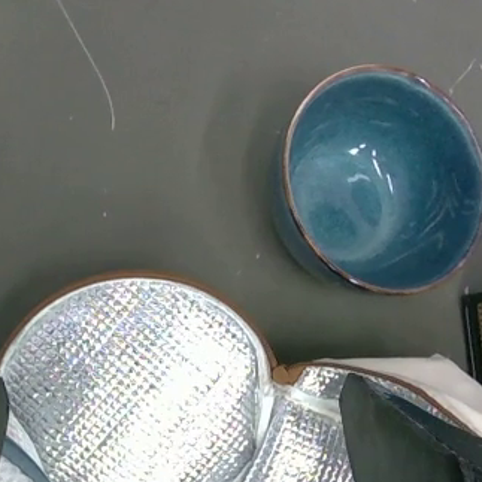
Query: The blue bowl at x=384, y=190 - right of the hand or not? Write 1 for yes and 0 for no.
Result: 1
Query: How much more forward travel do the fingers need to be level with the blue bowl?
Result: 246 millimetres more.
